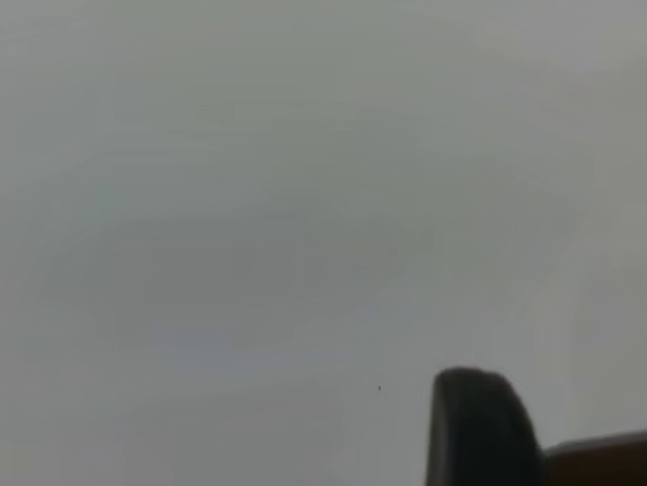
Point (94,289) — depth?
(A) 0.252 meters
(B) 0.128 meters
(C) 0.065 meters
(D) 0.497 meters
(D)
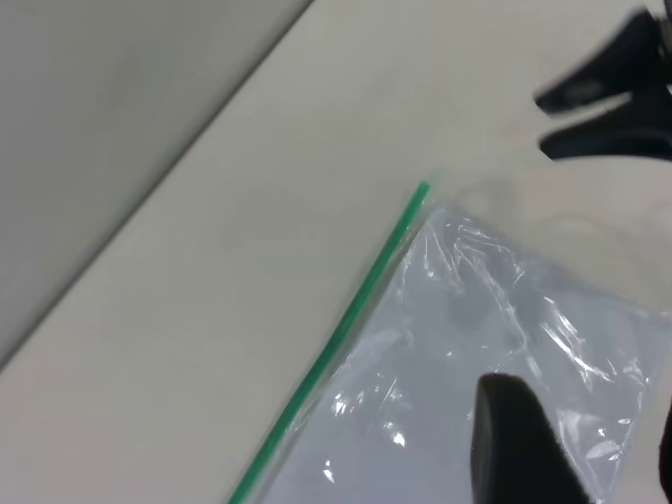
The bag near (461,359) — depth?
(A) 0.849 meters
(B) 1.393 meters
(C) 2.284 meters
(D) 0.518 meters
(D)
